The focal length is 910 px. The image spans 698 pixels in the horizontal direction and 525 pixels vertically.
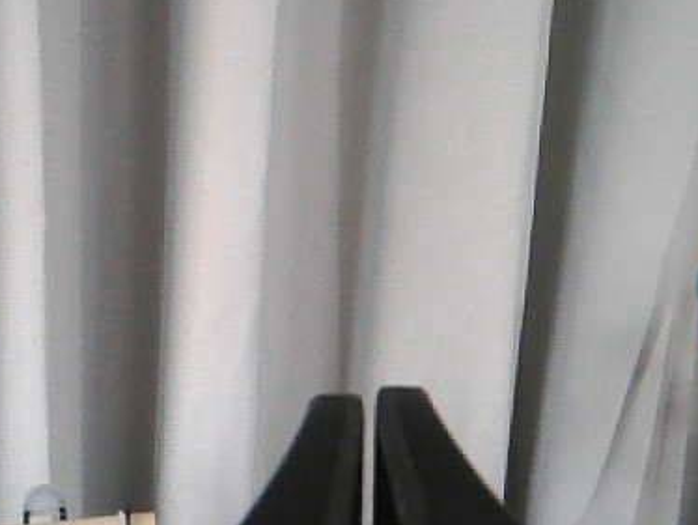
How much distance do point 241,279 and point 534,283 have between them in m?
0.220

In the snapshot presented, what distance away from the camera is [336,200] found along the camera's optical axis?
1.920ft

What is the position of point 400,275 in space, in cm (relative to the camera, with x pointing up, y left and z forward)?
(-0.9, -3.4, 60.8)

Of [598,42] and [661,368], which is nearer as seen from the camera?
[598,42]

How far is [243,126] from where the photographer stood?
524mm

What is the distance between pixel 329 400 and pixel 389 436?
12mm

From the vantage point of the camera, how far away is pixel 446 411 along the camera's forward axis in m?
0.629

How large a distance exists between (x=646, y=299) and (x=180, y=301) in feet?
1.049

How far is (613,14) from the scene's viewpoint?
0.591 metres

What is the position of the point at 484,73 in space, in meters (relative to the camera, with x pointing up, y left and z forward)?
(0.118, -0.085, 0.564)

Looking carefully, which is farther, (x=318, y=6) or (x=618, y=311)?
(x=618, y=311)

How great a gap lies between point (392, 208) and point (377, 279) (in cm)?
5.1

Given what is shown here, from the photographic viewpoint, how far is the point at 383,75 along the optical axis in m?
0.580

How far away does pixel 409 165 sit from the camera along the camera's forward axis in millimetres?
588

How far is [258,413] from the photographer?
1.891ft

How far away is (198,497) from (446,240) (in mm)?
227

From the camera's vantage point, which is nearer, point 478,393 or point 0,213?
point 0,213

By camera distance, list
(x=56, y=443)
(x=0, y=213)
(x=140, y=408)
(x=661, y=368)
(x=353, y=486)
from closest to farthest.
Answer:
(x=353, y=486), (x=0, y=213), (x=56, y=443), (x=140, y=408), (x=661, y=368)

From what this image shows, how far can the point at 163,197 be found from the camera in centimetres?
55.7

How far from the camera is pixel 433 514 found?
0.273ft

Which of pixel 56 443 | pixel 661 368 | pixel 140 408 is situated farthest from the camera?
pixel 661 368

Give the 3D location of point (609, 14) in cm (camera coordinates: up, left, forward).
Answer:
(16.4, -17.2, 59.3)

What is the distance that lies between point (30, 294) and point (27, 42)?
0.137 m
